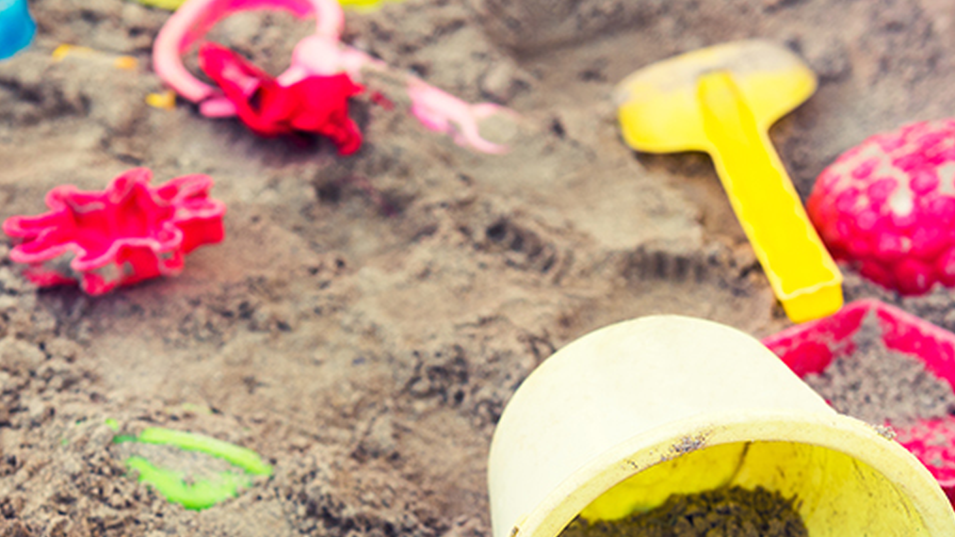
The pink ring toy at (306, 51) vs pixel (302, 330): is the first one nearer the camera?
No.
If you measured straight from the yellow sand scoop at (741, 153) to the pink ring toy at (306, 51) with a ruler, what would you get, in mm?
180
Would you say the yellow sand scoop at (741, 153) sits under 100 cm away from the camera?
Yes.
